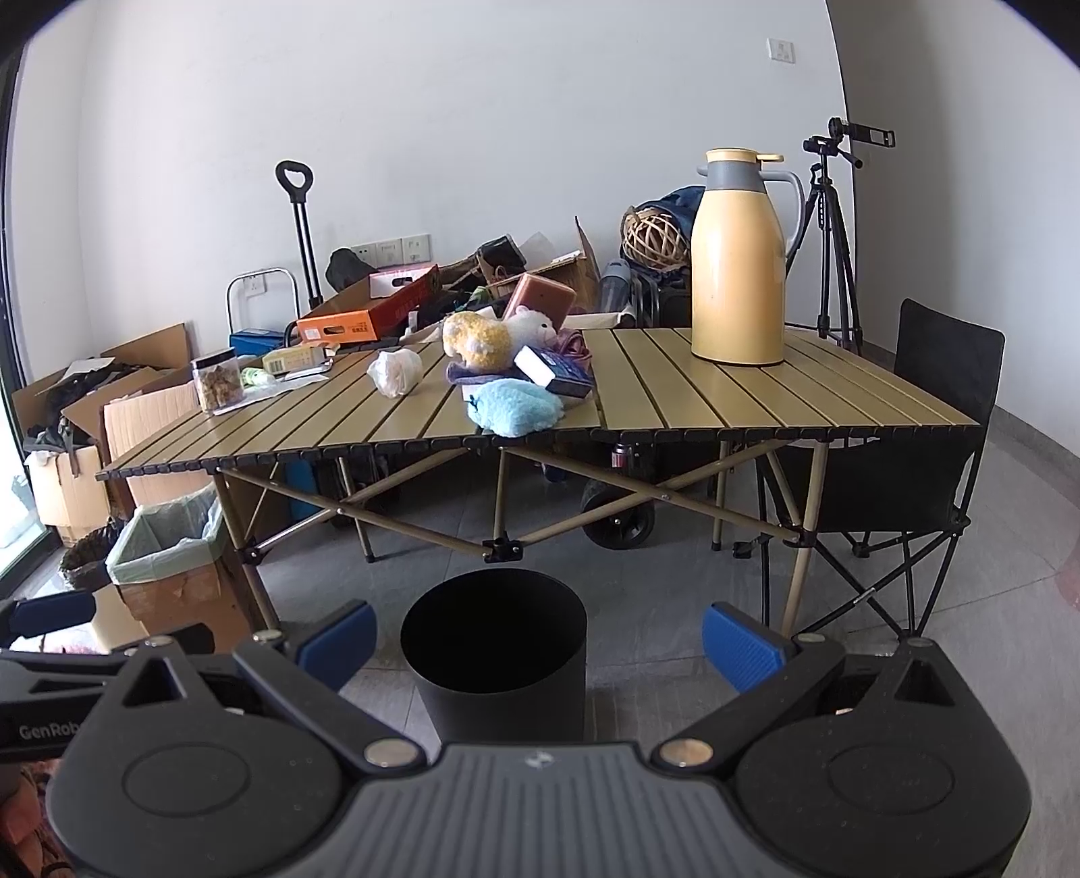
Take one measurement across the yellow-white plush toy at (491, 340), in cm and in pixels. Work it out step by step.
True span ≈ 14.0 cm
Opposite edges: (443, 345), (556, 335)
Apparent span = √((556 - 443)² + (345 - 335)²) = 113 px
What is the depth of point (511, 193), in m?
1.325
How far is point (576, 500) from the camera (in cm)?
137.4
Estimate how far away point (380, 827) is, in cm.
4.2
